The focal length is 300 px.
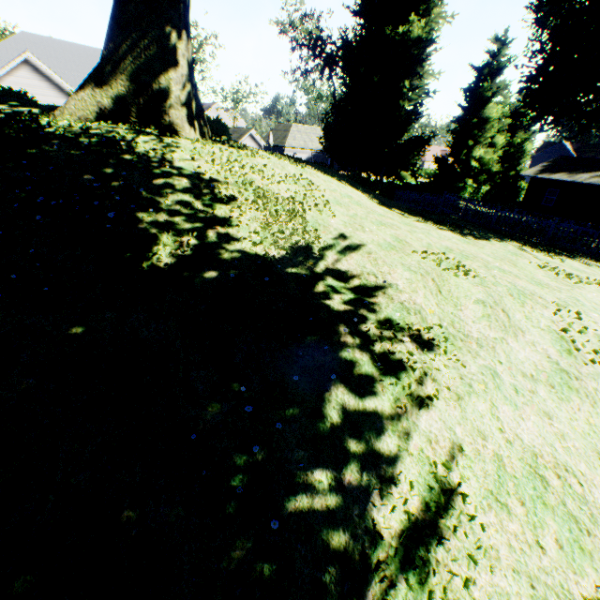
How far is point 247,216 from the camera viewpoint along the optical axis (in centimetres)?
717

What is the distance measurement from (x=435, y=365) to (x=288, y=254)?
356 cm

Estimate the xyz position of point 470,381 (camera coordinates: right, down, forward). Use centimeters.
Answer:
(261, 124, 461)

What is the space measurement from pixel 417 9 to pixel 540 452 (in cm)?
3988

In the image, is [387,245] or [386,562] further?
[387,245]

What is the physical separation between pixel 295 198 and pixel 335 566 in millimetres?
7731

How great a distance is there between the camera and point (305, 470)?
3430 mm

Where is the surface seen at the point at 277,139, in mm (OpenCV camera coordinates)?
(-4778, -33446, 62406)

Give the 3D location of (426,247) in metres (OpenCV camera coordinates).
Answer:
(3.35, -1.38, 7.96)

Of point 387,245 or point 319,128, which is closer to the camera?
point 387,245

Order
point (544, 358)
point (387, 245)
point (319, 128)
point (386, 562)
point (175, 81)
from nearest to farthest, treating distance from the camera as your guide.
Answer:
point (386, 562) → point (544, 358) → point (387, 245) → point (175, 81) → point (319, 128)

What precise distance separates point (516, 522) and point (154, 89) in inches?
480

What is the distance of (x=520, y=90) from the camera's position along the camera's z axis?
78.1 ft

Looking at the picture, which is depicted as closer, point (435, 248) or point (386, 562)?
point (386, 562)

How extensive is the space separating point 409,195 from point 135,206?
2294 cm

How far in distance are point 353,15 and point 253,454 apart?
46058 mm

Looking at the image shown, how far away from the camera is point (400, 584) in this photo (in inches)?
118

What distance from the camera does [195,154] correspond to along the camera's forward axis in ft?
28.2

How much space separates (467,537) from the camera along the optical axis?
11.0 ft

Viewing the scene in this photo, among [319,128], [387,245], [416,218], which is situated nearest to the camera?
[387,245]

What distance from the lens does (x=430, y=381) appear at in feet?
14.9

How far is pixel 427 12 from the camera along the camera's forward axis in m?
29.6

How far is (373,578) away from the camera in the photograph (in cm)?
296
